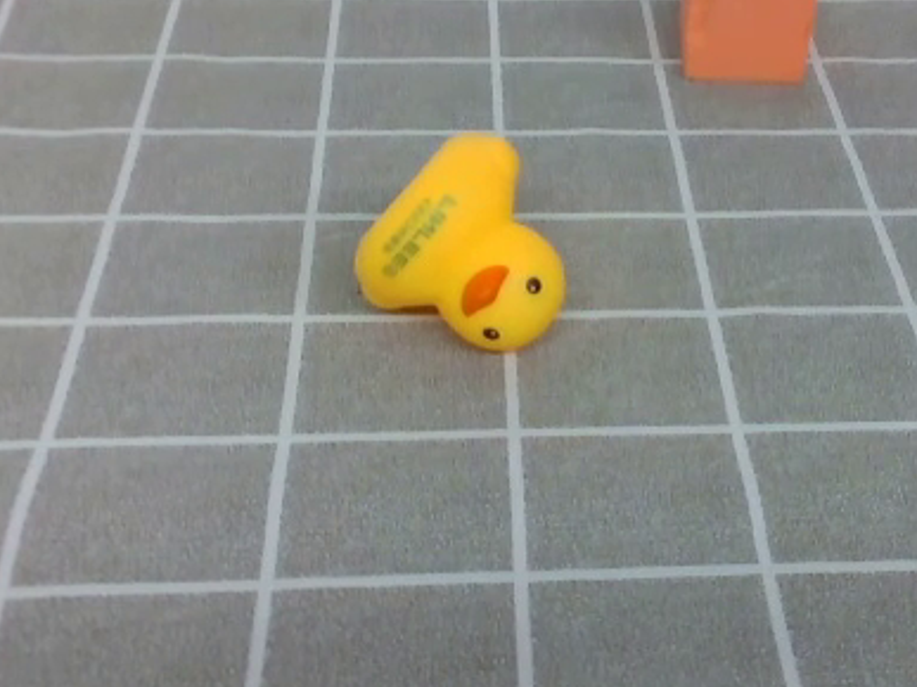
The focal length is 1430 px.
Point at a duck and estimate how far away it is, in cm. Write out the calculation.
Pixel: (449, 249)
Opposite edges: (401, 190), (552, 320)
Size in pixels = sqrt((552 - 401)**2 + (320 - 190)**2) = 199 px
Real size ~ 4.5 cm
Depth = focal length * real size / size in pixels = 1430 * 4.5 / 199 = 32.3 cm
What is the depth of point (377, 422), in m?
0.32
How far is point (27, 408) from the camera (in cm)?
31.5
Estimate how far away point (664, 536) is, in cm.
29.4
